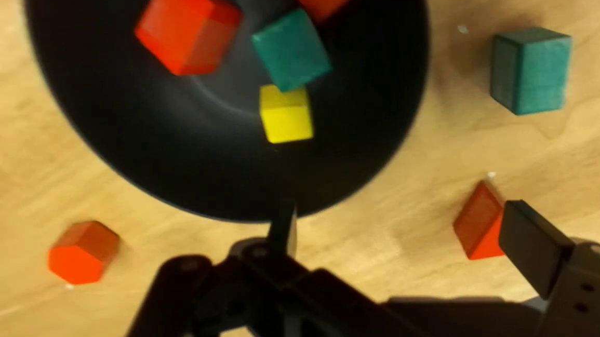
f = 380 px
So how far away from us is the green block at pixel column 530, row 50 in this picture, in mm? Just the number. 201
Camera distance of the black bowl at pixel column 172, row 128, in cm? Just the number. 24
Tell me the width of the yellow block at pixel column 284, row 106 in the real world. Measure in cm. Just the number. 3
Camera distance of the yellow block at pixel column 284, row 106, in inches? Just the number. 8
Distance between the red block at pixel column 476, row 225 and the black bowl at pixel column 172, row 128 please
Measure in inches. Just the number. 9
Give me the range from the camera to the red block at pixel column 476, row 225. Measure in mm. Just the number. 275
